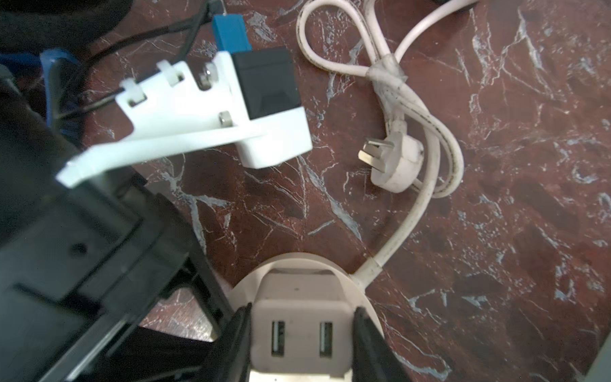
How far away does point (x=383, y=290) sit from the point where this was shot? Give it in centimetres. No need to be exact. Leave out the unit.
16
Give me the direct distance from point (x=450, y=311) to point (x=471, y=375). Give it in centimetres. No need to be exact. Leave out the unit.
4
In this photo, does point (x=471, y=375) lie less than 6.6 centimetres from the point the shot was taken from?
No
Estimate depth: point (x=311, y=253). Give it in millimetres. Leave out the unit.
165
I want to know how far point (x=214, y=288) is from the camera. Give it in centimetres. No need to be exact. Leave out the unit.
9
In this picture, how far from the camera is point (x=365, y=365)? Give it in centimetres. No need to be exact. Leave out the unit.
7
